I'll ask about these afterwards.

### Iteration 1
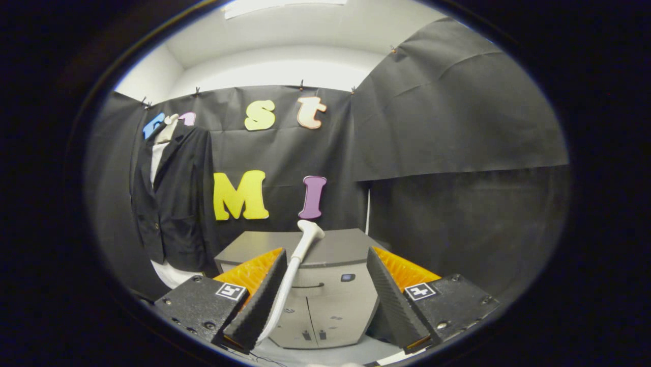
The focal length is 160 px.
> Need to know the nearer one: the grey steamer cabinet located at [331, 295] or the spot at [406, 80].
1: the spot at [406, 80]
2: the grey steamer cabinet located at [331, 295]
2: the grey steamer cabinet located at [331, 295]
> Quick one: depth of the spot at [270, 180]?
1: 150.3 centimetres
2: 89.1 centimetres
2: 89.1 centimetres
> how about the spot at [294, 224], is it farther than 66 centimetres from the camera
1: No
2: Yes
2: Yes

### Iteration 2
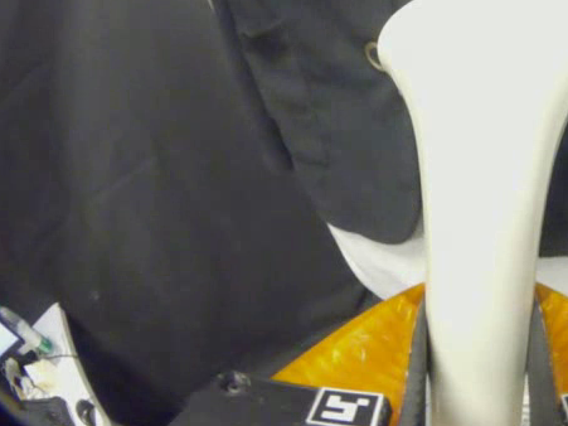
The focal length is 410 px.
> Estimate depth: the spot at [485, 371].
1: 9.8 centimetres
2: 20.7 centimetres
1: 9.8 centimetres
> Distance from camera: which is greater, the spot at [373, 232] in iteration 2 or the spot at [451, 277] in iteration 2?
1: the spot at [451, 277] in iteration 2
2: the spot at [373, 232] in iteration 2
2: the spot at [373, 232] in iteration 2

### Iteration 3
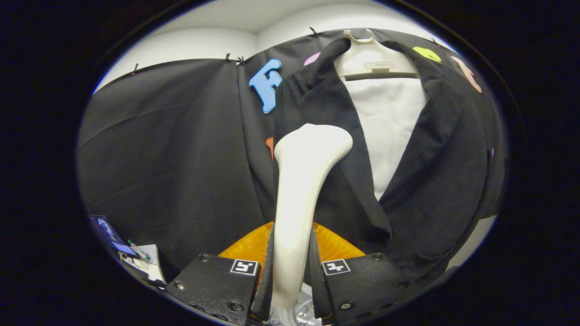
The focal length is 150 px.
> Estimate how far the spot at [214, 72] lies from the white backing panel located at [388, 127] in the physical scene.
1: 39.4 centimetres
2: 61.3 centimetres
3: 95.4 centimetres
3: 95.4 centimetres
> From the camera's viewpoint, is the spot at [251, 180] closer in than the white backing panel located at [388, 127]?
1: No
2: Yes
1: No
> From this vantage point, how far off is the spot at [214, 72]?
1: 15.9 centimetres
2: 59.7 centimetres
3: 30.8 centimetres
2: 59.7 centimetres
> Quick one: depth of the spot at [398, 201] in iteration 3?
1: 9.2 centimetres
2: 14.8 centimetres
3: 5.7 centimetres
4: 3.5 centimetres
2: 14.8 centimetres
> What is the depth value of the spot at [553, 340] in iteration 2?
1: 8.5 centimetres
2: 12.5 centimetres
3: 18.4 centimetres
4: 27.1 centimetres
1: 8.5 centimetres
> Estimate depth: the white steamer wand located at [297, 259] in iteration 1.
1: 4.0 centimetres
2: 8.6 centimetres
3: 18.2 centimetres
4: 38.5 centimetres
4: 38.5 centimetres
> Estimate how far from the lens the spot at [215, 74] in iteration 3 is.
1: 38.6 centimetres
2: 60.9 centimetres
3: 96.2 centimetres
2: 60.9 centimetres
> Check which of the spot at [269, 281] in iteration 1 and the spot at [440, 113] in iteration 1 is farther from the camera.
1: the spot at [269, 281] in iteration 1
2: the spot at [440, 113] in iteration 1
2: the spot at [440, 113] in iteration 1
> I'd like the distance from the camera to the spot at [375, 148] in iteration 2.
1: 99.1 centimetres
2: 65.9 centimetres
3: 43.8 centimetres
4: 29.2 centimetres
4: 29.2 centimetres
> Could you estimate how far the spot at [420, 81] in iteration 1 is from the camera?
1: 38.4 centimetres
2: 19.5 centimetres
1: 38.4 centimetres
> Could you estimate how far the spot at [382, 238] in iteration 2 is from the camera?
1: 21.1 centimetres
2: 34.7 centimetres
2: 34.7 centimetres
